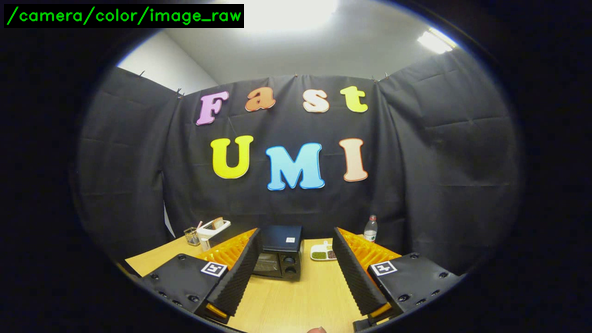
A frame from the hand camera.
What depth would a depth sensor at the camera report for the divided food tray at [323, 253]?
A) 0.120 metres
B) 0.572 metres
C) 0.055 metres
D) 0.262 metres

B

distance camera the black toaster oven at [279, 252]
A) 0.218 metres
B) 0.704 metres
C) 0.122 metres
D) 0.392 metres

D

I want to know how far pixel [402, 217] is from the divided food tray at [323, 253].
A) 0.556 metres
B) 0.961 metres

A

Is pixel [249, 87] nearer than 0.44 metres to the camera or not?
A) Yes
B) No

B

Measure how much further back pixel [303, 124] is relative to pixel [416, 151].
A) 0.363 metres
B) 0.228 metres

B

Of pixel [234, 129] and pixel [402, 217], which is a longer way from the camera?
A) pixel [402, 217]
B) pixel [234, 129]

B

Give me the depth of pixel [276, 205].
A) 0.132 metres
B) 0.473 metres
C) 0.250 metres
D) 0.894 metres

D

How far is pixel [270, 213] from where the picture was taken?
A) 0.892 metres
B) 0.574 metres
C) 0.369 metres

A

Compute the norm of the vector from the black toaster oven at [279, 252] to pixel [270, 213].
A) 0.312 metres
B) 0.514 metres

B

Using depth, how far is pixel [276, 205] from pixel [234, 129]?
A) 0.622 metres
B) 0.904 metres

A

